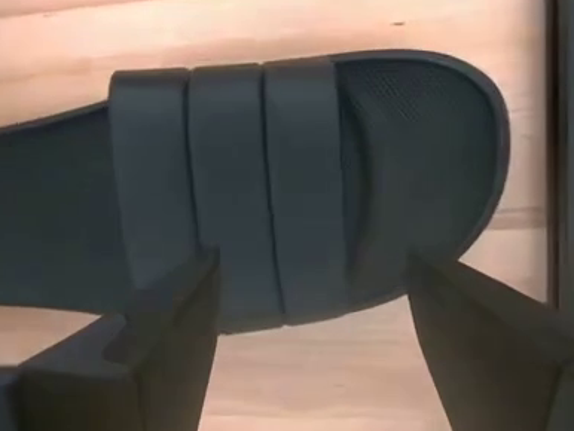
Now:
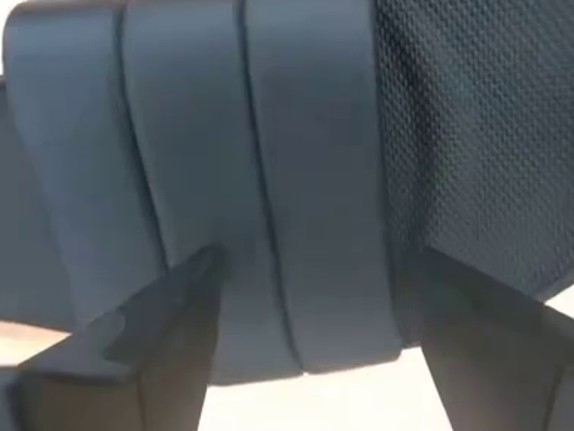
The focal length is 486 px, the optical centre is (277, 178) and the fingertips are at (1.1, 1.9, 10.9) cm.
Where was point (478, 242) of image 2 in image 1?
[398, 235]
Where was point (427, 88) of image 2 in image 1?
[368, 139]
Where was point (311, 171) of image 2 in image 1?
[300, 187]
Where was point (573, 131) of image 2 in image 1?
[449, 170]
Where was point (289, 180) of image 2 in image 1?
[286, 193]
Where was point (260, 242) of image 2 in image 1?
[264, 233]
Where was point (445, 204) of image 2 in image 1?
[378, 211]
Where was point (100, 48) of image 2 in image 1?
[173, 109]
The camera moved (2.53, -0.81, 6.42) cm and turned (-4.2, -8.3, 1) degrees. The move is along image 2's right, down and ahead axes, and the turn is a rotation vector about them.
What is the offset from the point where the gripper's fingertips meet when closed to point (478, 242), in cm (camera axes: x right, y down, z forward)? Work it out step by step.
In image 1: (398, 235)
Lens distortion: small
Without the rotation = (398, 235) rotated by (4.2, 8.3, -1) degrees = (476, 198)
Disparity in y = 198 - 242 = -44 px
Pixels from centre = 198 - 178 = 20 px
Depth = (focal length * move down - pixels from centre * move ahead) / disparity = (486 * (-0.81) - 20 * 6.42) / (-44) = (-393.66 - 128.4) / (-44) = -522.06 / (-44) = 11.9 cm
Right of the camera = (x - centre x) * depth / focal length = (478 - 277) * 11.9 / 486 = 4.9 cm
Down from the camera = (y - centre y) * depth / focal length = (242 - 178) * 11.9 / 486 = 1.6 cm
From the fingertips = (right, down, depth) - fingertips = (4.9, 1.6, 11.9) - (1.1, 1.9, 10.9) = (3.8, -0.3, 1.0) cm
Between the fingers? maybe
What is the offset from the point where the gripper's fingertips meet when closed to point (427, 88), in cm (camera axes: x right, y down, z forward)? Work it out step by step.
In image 1: (368, 139)
Lens distortion: small, but there's too little parallax to triangulate reliably
Depth by eye: about 11.4 cm
Right of the camera = (x - centre x) * depth / focal length = (427 - 277) * 11.4 / 486 = 3.5 cm
Down from the camera = (y - centre y) * depth / focal length = (88 - 178) * 11.4 / 486 = -2.1 cm
From the fingertips = (right, down, depth) - fingertips = (3.5, -2.1, 11.4) - (1.1, 1.9, 10.9) = (2.4, -4.0, 0.5) cm
Between the fingers? no
